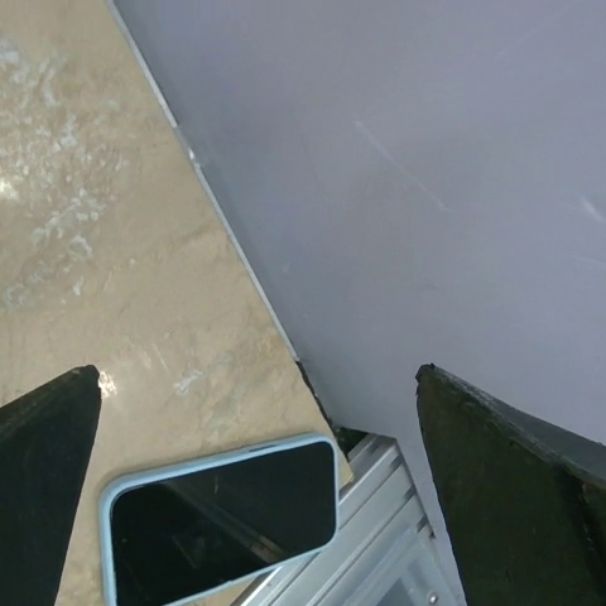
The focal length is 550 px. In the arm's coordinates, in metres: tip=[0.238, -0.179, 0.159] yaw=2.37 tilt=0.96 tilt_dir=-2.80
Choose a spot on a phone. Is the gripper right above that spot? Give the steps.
Phone: at (212, 518)
Spot straight below the gripper: (96, 364)
Error right in the picture ≈ 0.063 m
Error up in the picture ≈ -0.088 m
Picture right, in the arm's axes = (cos(yaw), sin(yaw)) = (cos(2.37), sin(2.37)) = (-0.717, 0.697)
Picture up, in the arm's axes = (-sin(yaw), cos(yaw)) = (-0.697, -0.717)
Move = error right * picture right + error up * picture up = 0.063 * (-0.717, 0.697) + (-0.088) * (-0.697, -0.717) = (0.016, 0.107) m
Target = tip + move = (0.238, -0.179) + (0.016, 0.107) = (0.254, -0.072) m
Length of the move = sqrt(0.016^2 + 0.107^2) = 0.108 m
Lined up (within 0.02 m)? 0.108 >= 0.02, so no
